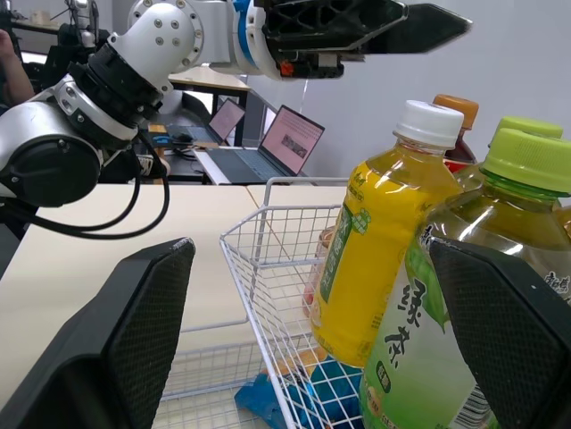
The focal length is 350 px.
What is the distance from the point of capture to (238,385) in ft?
1.147

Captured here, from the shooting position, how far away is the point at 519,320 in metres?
0.066

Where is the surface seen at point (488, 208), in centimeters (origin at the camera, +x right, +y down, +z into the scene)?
(7.8, -0.3, 13.3)

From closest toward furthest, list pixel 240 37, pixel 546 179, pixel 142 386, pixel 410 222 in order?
pixel 142 386 → pixel 546 179 → pixel 410 222 → pixel 240 37

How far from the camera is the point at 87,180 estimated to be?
26.6cm

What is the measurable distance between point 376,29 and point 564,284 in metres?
0.141

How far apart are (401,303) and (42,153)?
0.819 ft

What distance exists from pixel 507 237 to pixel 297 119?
111.5 centimetres

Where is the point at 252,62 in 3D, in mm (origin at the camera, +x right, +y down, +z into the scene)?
(-24, -110, 249)

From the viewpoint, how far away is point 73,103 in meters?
0.253

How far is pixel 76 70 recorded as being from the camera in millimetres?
256

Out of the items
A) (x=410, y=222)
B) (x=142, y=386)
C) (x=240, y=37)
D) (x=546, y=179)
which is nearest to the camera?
(x=142, y=386)

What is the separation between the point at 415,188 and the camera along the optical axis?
16.7 centimetres

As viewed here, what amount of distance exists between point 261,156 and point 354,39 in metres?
1.103

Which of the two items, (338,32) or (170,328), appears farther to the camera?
(338,32)

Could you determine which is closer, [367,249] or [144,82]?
[367,249]

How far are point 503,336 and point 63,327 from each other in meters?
0.085

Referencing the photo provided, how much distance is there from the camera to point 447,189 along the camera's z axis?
0.553 ft

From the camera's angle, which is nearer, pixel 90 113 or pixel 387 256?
pixel 387 256

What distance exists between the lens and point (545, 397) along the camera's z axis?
2.39 inches

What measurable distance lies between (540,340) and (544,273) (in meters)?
0.076

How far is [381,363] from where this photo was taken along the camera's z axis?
17.2cm

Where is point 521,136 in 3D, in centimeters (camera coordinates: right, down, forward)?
(8.4, -2.8, 12.2)
